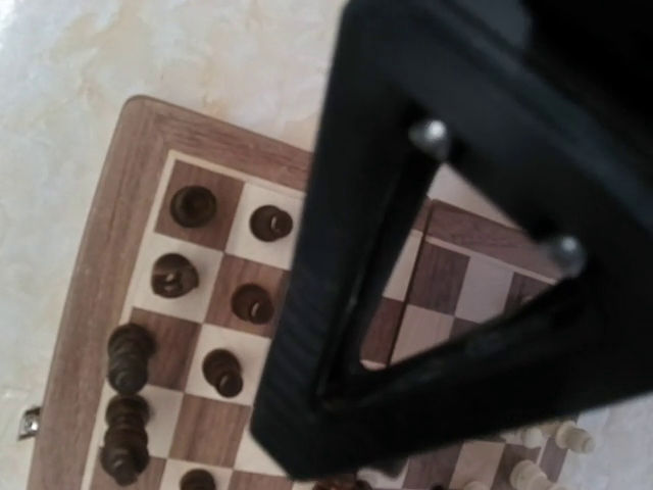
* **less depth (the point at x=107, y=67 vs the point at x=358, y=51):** The point at x=358, y=51.
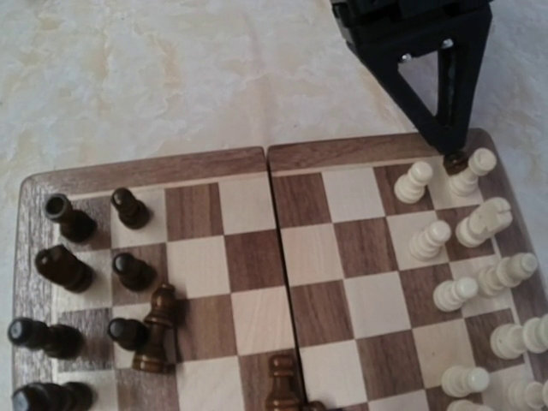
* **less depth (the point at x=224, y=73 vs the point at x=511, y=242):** The point at x=511, y=242.
